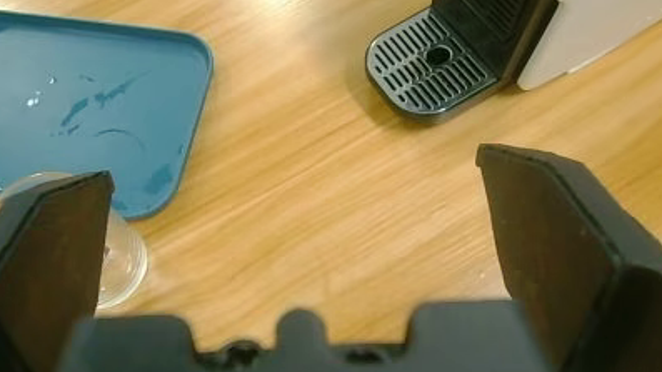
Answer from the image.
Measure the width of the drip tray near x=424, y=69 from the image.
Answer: 8.4 cm.
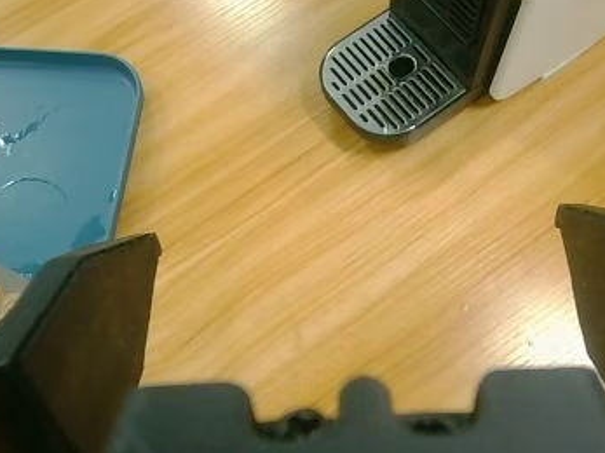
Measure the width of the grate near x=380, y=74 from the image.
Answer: 8.1 cm.
